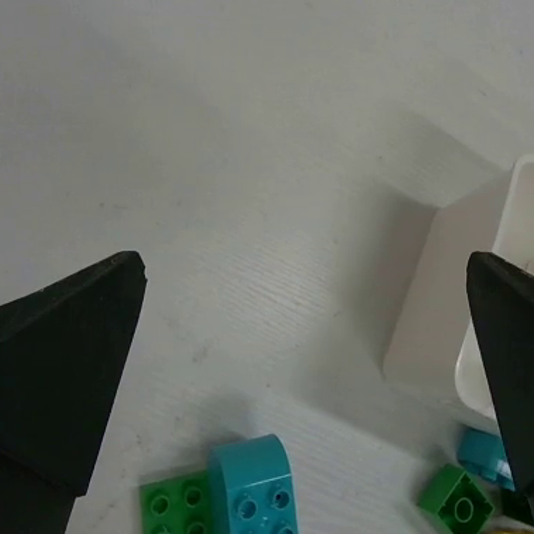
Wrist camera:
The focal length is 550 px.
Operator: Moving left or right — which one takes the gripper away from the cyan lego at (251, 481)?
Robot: right
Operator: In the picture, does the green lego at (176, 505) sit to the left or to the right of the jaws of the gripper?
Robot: left
